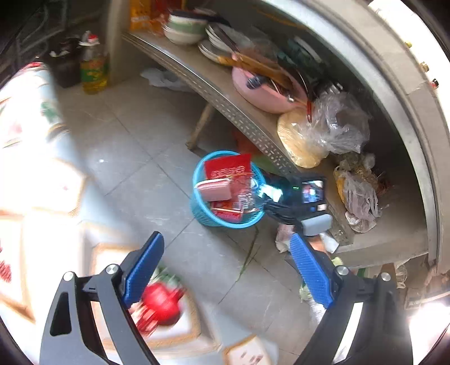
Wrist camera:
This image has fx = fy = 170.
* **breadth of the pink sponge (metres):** 0.09
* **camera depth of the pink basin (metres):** 0.39
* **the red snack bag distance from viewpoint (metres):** 0.48
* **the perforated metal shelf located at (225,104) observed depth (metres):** 0.45
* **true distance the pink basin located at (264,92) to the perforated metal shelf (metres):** 0.12
